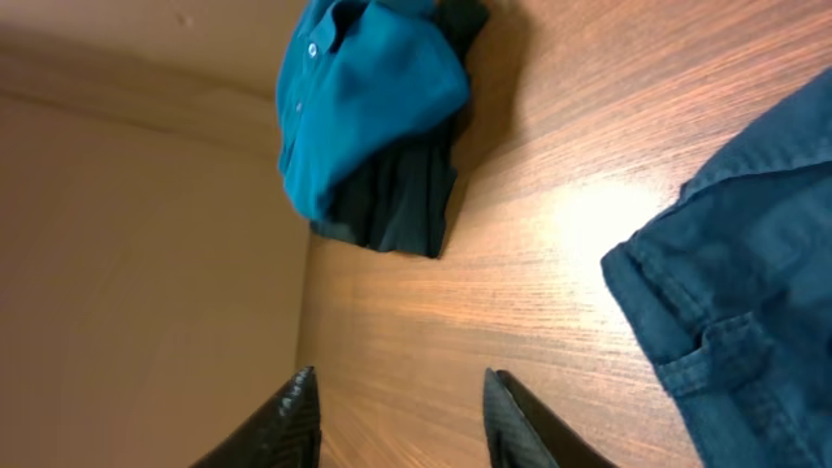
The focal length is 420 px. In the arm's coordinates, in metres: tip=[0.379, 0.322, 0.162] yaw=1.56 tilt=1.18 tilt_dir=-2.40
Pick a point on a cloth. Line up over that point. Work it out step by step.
Cloth: pixel (752, 395)
Spot straight below the gripper: (732, 382)
Offset right in the picture ~ 0.005 m
Offset up in the picture ~ -0.004 m
Picture right, in the arm's axes = (cos(yaw), sin(yaw)) = (cos(1.56), sin(1.56)) = (0.011, 1.000)
Picture up, in the arm's axes = (-sin(yaw), cos(yaw)) = (-1.000, 0.011)
Move = offset right * picture right + offset up * picture up = 0.005 * (0.011, 1.000) + (-0.004) * (-1.000, 0.011) = (0.004, 0.005) m
New position = tip + move = (0.379, 0.322) + (0.004, 0.005) = (0.383, 0.327) m
Distance to move = sqrt(0.004**2 + 0.005**2) = 0.006 m
Lined up before moving (within 0.02 m)? 0.006 < 0.02, so yes
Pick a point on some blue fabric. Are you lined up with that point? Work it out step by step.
Blue fabric: pixel (373, 79)
Spot straight below the gripper: (732, 382)
Offset right in the picture ~ -0.181 m
Offset up in the picture ~ 0.232 m
Picture right, in the arm's axes = (cos(yaw), sin(yaw)) = (cos(1.56), sin(1.56)) = (0.011, 1.000)
Picture up, in the arm's axes = (-sin(yaw), cos(yaw)) = (-1.000, 0.011)
Move = offset right * picture right + offset up * picture up = -0.181 * (0.011, 1.000) + 0.232 * (-1.000, 0.011) = (-0.234, -0.178) m
New position = tip + move = (0.379, 0.322) + (-0.234, -0.178) = (0.145, 0.144) m
Distance to move = sqrt((-0.234)**2 + (-0.178)**2) = 0.294 m
Lined up (within 0.02 m)? 0.294 >= 0.02, so no
